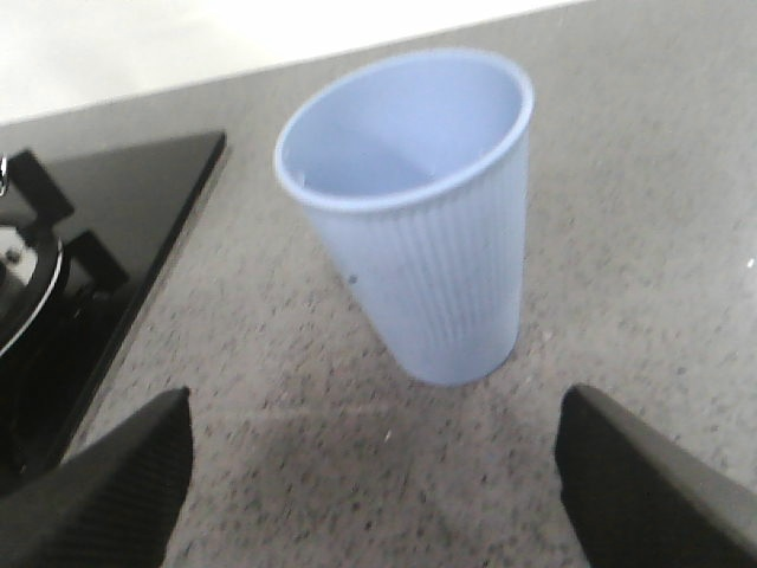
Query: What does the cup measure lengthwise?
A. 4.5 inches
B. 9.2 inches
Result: A.
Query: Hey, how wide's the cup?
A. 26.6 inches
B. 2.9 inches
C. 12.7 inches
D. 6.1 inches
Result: B.
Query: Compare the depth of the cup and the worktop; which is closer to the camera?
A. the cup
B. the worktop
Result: A.
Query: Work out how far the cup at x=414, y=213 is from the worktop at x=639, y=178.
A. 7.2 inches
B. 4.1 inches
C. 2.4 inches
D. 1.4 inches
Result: A.
